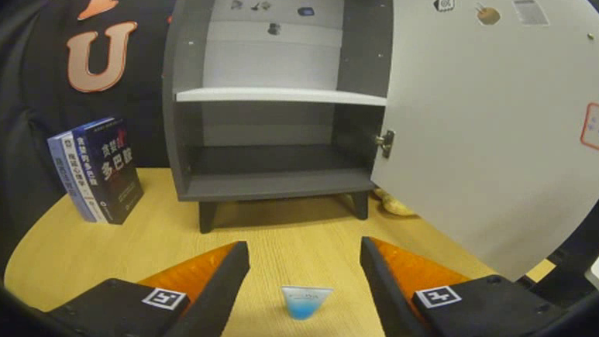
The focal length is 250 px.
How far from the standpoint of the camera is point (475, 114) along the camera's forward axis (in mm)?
253

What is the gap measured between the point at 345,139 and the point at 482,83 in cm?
45.8

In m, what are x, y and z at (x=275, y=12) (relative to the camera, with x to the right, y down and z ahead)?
(-0.068, -0.477, 0.554)

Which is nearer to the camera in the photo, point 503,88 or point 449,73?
point 503,88

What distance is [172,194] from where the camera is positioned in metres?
0.593

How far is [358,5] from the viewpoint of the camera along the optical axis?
499 mm

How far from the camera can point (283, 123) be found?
731mm

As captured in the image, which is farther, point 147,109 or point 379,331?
point 147,109

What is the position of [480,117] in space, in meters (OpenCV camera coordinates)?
(0.220, -0.069, 0.246)

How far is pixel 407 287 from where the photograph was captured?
0.089 metres

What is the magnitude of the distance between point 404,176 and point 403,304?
1.209 ft

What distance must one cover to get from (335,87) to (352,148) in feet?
0.674

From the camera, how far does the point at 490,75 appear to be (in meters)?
0.213

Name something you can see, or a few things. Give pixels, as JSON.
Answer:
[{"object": "wooden table", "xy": [60, 250]}]

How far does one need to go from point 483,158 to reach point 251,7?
2.155 ft

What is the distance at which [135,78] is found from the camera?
651mm

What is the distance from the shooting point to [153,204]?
0.537 metres

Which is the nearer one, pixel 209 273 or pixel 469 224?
pixel 209 273
